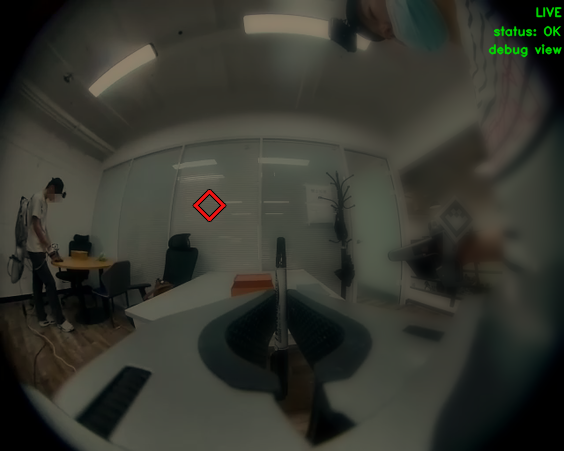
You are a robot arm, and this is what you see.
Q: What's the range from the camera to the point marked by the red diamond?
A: Its depth is about 1.40 metres.
